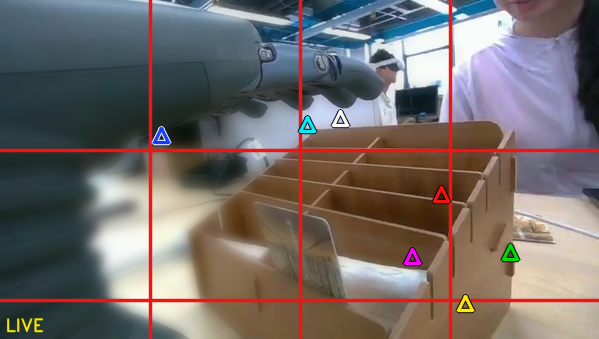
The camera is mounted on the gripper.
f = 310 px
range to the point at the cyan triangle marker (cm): 53.3
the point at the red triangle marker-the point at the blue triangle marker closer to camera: point at the red triangle marker
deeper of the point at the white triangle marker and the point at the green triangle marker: point at the white triangle marker
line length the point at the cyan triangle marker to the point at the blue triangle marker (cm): 80.2
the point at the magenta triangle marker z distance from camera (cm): 15.8
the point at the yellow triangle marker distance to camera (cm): 15.7
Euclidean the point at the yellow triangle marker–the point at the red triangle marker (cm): 6.3
